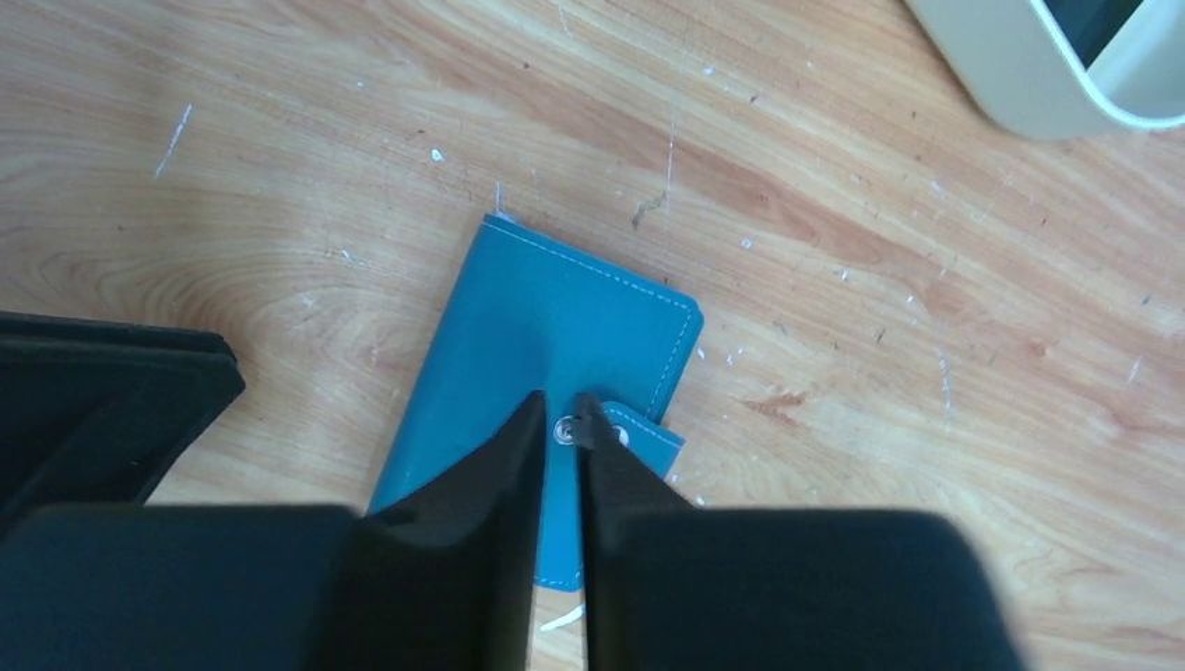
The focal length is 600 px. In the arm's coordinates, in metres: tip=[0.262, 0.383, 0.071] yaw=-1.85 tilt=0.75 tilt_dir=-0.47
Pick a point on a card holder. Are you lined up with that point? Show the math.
Card holder: pixel (561, 325)
Going straight down, the gripper lands at: (548, 381)
Gap right in the picture ≈ 0.004 m
Gap up in the picture ≈ 0.018 m
Picture right, in the arm's axes = (cos(yaw), sin(yaw)) = (cos(-1.85), sin(-1.85)) = (-0.276, -0.961)
Picture up, in the arm's axes = (-sin(yaw), cos(yaw)) = (0.961, -0.276)
Move = gap right × picture right + gap up × picture up = 0.004 × (-0.276, -0.961) + 0.018 × (0.961, -0.276) = (0.016, -0.009) m
New position = tip + move = (0.262, 0.383) + (0.016, -0.009) = (0.278, 0.374) m
Distance to move = √(0.016² + (-0.009)²) = 0.018 m
Lined up (within 0.02 m)? 0.018 < 0.02, so yes
